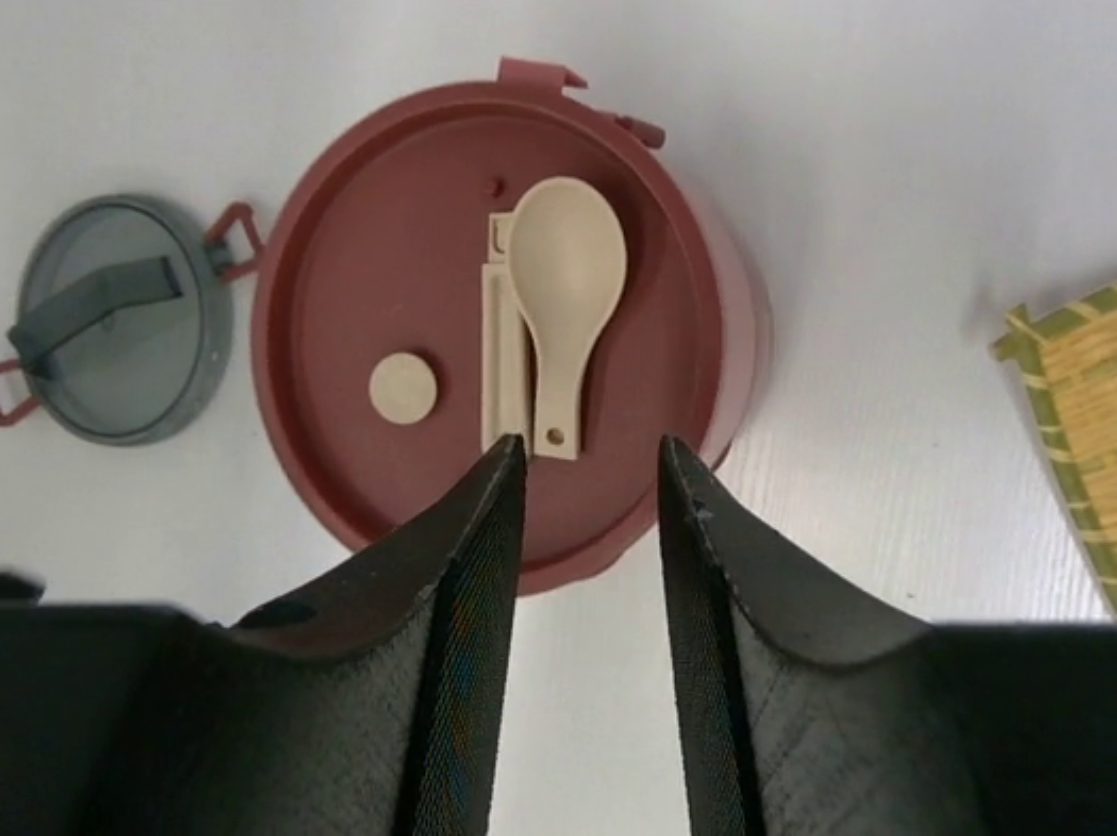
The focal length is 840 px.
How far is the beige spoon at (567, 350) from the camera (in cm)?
22.7
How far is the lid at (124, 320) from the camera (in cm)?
48.2
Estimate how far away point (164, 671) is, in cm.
3.3
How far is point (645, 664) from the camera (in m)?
0.389
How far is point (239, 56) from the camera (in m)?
0.457
